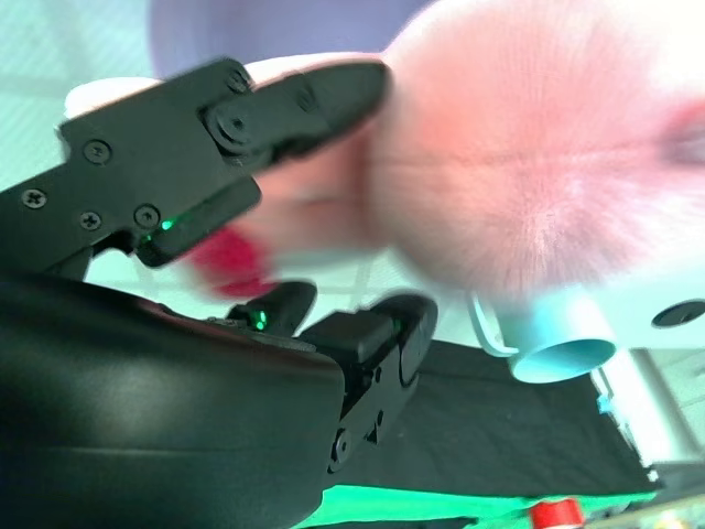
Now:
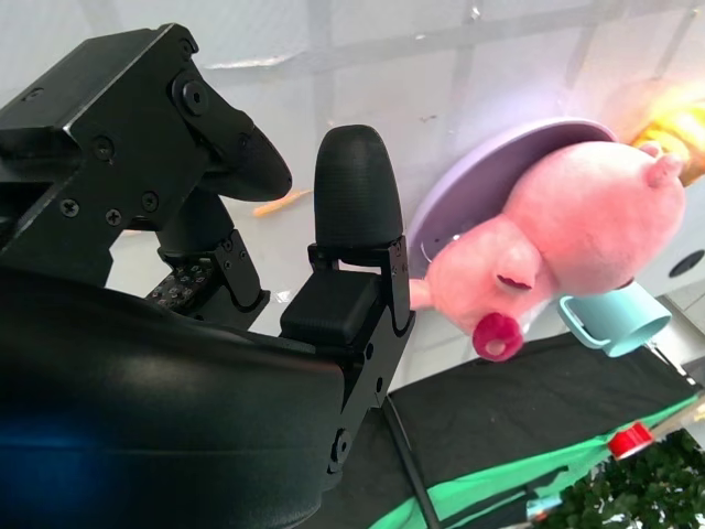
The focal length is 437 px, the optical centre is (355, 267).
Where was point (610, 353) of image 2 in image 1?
[517, 369]
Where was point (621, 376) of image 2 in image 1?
[572, 441]
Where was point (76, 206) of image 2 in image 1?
on the gripper
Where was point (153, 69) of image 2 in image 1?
on the gripper
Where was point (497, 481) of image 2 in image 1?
[385, 506]
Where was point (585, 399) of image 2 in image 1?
[519, 451]
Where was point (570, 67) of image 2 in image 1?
out of view
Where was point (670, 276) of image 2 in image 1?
[654, 323]
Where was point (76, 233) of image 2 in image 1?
on the gripper
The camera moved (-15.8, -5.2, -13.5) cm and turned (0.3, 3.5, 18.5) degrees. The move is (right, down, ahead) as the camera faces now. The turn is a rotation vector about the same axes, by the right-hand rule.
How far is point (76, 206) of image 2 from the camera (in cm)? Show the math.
Match in image 1: it moves with the camera, so can't triangulate
Depth ~ 6.5 cm
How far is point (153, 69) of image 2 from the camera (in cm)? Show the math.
Match in image 1: it moves with the camera, so can't triangulate
Depth ~ 7.8 cm
